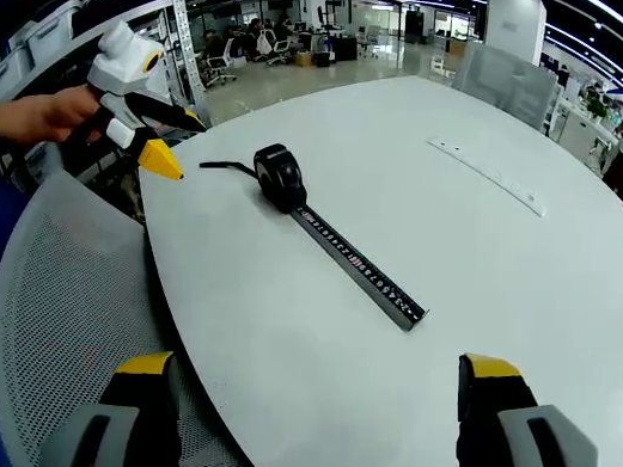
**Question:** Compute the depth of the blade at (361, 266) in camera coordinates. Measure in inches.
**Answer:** Looks like 11.2 in.

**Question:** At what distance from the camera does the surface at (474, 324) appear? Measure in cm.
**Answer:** The depth is 23.6 cm.

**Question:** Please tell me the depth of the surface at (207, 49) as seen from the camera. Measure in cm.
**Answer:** 362.6 cm from the camera.

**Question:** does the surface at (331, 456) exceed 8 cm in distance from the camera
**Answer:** yes

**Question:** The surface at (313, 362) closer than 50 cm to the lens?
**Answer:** yes

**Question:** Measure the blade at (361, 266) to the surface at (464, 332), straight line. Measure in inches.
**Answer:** 5.7 in or so.

